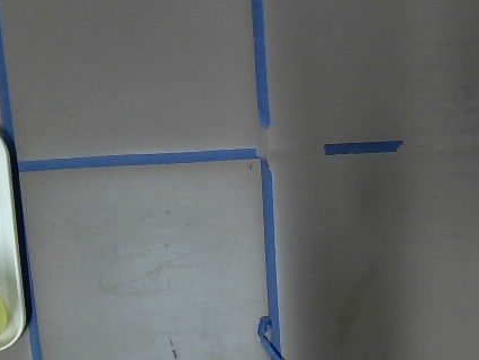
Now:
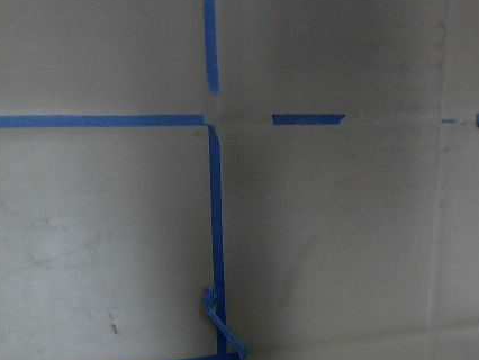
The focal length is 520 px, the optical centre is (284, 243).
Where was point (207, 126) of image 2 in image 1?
[259, 159]
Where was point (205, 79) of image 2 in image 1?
[256, 114]
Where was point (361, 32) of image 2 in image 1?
[417, 55]
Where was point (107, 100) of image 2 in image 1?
[166, 139]
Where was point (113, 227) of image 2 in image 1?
[172, 257]
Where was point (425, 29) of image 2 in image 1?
out of view
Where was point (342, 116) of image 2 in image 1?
[399, 143]
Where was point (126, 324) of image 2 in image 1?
[185, 350]
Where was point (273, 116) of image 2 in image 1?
[325, 146]
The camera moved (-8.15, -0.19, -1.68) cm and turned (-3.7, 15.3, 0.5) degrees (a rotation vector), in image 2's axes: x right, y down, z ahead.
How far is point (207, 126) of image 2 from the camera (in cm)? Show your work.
Same point in image 1: (259, 159)
Lens distortion: small
With the camera's turn undone = (259, 159) rotated by (3.7, -15.3, -0.5) degrees = (112, 120)
Disparity in x = 112 - 207 = -95 px
Pixels from centre = 112 - 284 = -172 px
Depth = (focal length · move right - pixels from centre · move ahead) / disparity = (520 · (-8.15) - (-172) · (-1.68)) / (-95) = (-4238 - 288.96) / (-95) = -4526.96 / (-95) = 47.7 cm
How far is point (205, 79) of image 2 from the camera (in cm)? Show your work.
Same point in image 1: (256, 114)
Lens distortion: small
With the camera's turn undone = (256, 114) rotated by (3.7, -15.3, -0.5) degrees = (108, 71)
Disparity in x = 108 - 205 = -97 px
Pixels from centre = 108 - 284 = -176 px
Depth = (focal length · move right - pixels from centre · move ahead) / disparity = (520 · (-8.15) - (-176) · (-1.68)) / (-97) = (-4238 - 295.68) / (-97) = -4533.68 / (-97) = 46.7 cm
